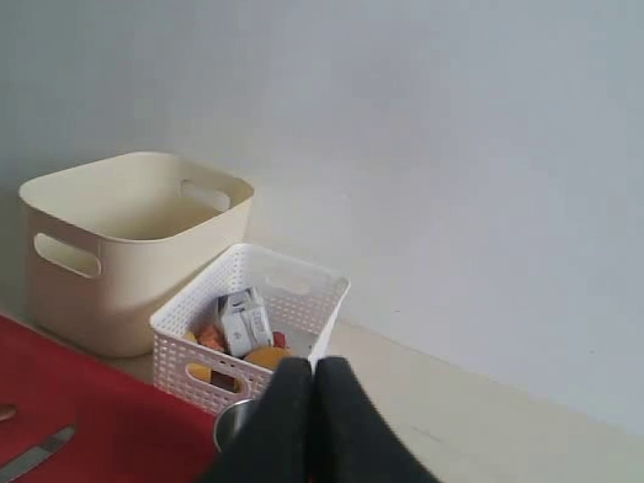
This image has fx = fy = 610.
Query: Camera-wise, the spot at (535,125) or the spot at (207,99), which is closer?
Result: That would be the spot at (535,125).
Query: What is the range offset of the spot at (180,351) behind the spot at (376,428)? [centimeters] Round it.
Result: Around 45cm deeper.
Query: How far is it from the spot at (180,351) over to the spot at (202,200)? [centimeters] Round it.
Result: Approximately 31cm.
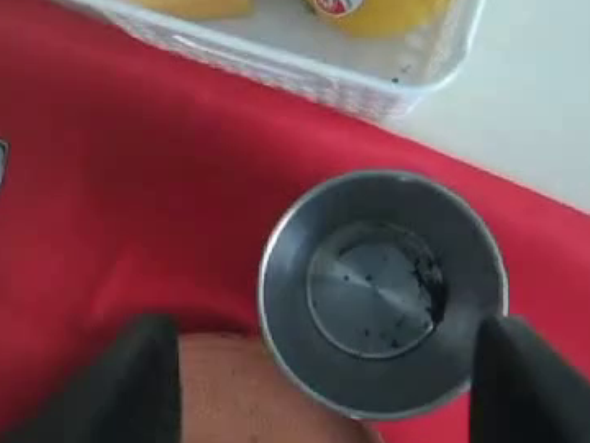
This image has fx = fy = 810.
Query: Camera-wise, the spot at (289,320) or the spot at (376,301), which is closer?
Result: That would be the spot at (289,320).
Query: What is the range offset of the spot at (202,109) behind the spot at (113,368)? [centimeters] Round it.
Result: Around 23cm deeper.
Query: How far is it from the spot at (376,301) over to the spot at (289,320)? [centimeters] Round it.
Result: Approximately 6cm.
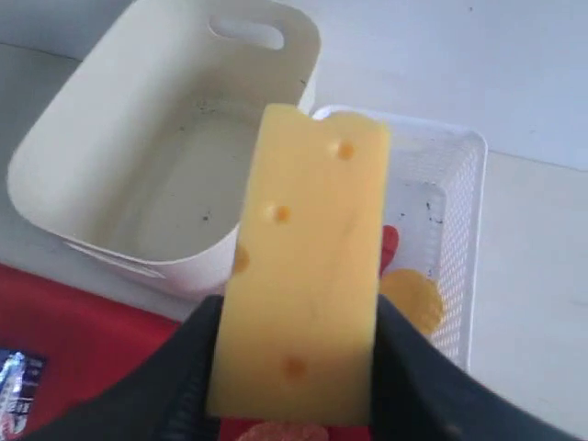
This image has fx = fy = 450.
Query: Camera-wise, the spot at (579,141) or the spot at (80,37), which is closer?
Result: That would be the spot at (579,141).
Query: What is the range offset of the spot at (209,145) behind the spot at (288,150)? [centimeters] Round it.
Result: Around 38cm deeper.
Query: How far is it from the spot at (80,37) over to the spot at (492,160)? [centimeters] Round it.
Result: Approximately 46cm.
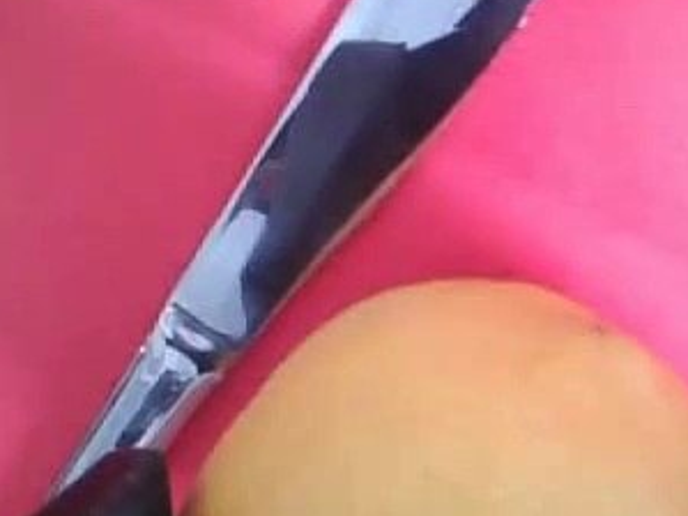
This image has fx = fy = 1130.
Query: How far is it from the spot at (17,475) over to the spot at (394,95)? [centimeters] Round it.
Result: Approximately 8cm.
